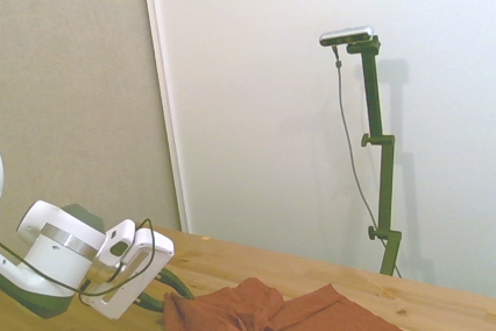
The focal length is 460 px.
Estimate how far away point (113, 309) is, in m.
0.88
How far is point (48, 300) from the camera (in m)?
0.68
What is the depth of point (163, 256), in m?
0.83
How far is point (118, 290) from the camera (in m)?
0.86
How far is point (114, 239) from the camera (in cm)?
81.6
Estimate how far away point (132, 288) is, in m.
0.86
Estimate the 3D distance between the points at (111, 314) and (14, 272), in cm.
28.8
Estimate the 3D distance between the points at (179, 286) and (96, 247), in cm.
21.5
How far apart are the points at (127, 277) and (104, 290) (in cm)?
5.3
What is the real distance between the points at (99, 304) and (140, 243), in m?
0.16
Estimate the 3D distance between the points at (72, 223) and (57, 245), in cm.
3.9
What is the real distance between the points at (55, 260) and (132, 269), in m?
0.19
